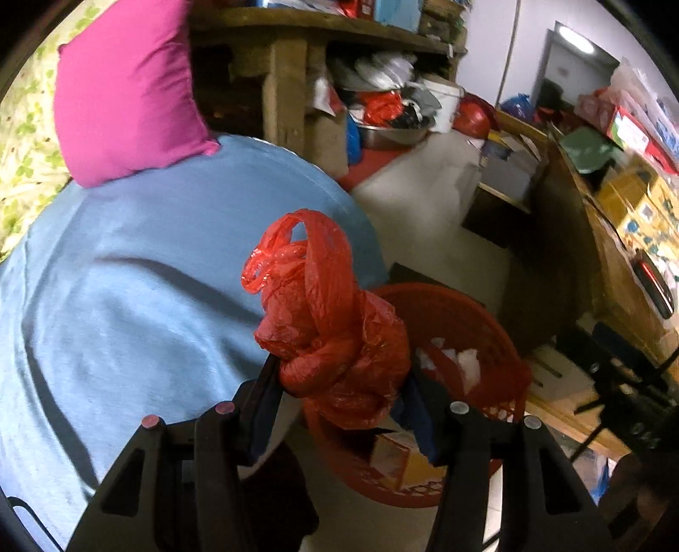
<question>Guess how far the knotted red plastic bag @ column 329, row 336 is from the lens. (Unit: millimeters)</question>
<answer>Around 94mm</answer>
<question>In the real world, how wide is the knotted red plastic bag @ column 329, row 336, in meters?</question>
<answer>Around 0.047m</answer>
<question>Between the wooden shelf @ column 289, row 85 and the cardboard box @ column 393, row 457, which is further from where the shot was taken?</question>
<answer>The wooden shelf</answer>
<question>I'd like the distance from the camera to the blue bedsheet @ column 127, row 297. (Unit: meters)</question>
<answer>Around 0.184m</answer>
